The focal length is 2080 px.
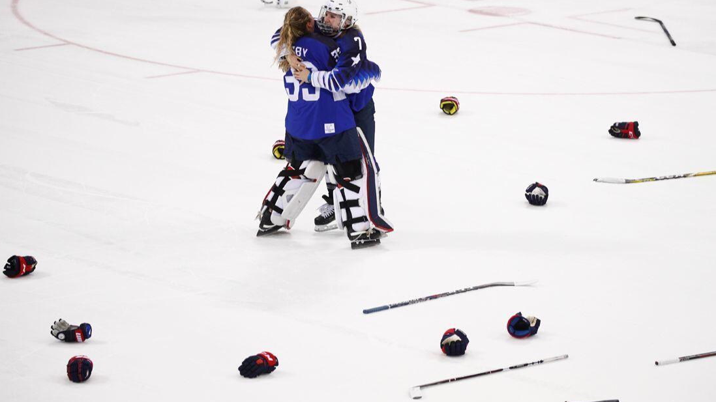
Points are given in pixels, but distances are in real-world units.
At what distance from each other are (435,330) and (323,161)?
256cm

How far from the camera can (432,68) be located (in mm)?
21179

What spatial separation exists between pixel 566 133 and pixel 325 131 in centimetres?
557

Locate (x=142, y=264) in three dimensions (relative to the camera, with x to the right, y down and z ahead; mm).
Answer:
(-1147, 340, 11058)

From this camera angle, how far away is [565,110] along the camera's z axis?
17993 millimetres

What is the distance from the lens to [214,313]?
984 cm

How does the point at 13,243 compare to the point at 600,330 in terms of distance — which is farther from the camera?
the point at 13,243

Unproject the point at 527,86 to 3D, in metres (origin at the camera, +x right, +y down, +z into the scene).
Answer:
(1.60, -1.08, 19.67)

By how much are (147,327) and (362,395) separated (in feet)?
5.24

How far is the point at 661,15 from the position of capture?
2671cm

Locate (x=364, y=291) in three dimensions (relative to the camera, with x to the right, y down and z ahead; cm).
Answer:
(3, 45, 1037)

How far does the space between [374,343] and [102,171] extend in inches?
219

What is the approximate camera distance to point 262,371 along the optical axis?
8.46 metres

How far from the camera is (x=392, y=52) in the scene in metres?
22.6

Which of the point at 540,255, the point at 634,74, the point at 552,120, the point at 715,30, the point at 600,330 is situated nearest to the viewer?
the point at 600,330

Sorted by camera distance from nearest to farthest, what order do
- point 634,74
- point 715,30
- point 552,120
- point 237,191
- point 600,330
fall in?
point 600,330 < point 237,191 < point 552,120 < point 634,74 < point 715,30

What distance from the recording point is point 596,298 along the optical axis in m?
10.1

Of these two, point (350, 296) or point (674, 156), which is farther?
point (674, 156)

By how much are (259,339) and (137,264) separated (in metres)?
1.96

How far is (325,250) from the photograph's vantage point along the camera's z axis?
1162 centimetres

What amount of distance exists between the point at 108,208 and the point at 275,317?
11.0 ft

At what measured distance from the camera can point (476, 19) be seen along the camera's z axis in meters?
26.5

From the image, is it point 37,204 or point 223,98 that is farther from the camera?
point 223,98
